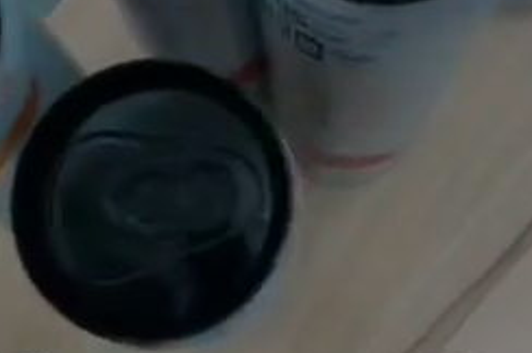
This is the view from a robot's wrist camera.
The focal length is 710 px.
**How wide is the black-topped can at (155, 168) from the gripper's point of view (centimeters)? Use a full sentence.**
The black-topped can at (155, 168) is approximately 5.3 cm in width.

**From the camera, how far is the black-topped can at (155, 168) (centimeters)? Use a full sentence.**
In this image, the depth of the black-topped can at (155, 168) is roughly 13.4 cm.

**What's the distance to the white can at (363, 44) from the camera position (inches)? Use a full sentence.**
The estimated depth of the white can at (363, 44) from the camera is 5.7 in.

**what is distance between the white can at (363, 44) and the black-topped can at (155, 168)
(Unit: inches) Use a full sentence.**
The straight-line distance between the white can at (363, 44) and the black-topped can at (155, 168) is 2.0 in.

